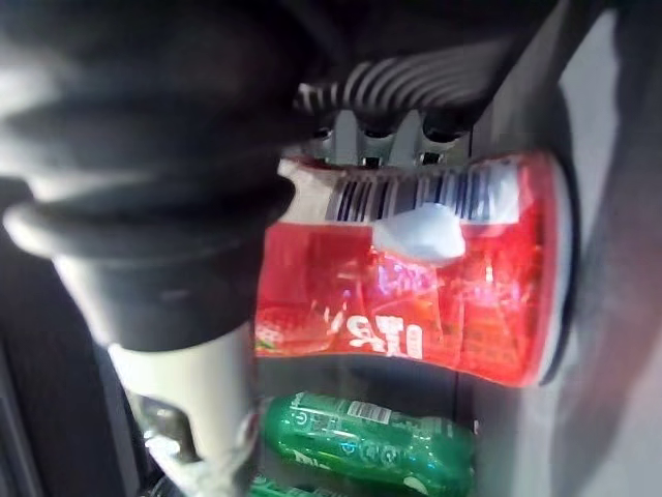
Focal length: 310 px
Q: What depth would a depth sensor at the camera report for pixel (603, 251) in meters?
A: 0.062 m
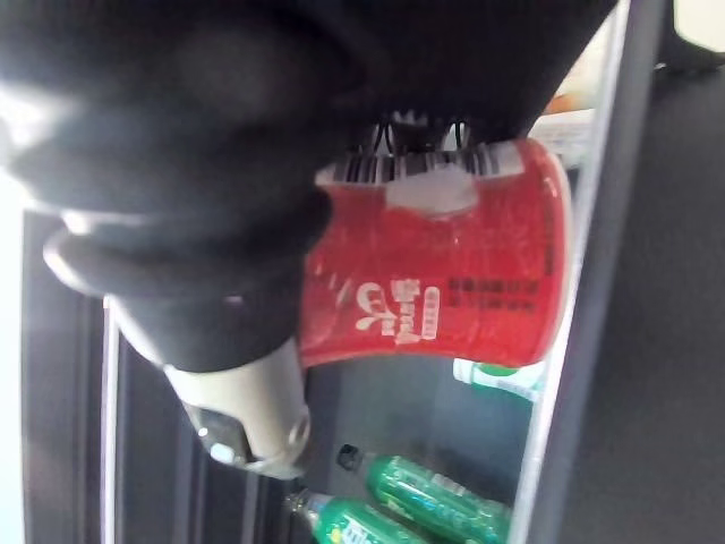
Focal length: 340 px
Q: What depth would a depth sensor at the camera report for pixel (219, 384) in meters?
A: 0.066 m
